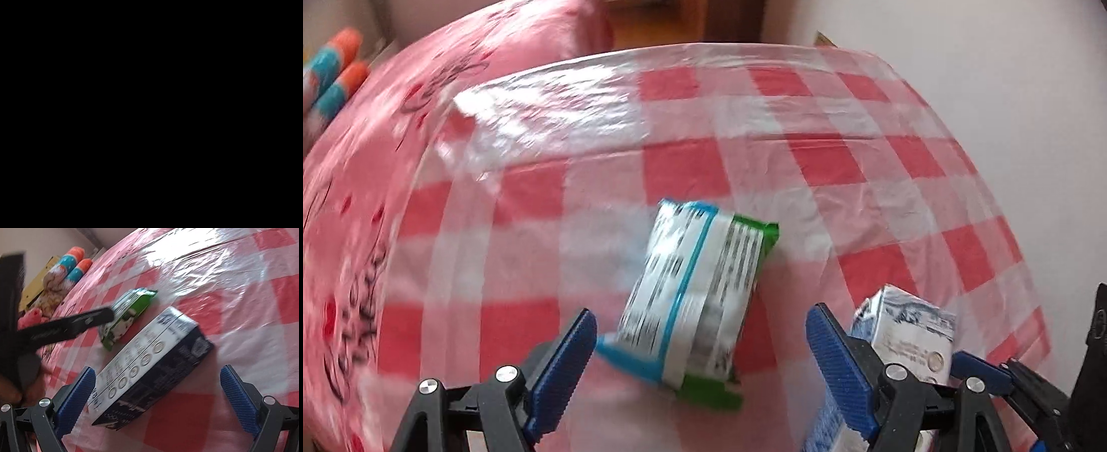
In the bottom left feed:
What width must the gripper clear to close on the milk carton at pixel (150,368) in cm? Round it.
6cm
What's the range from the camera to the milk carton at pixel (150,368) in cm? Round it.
12cm
